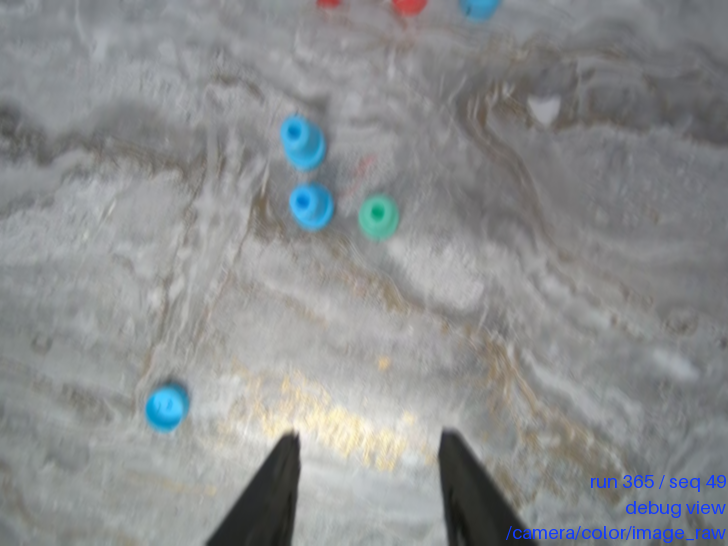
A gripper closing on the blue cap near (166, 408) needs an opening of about 0.031 m.
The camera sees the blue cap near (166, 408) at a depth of 0.225 m.
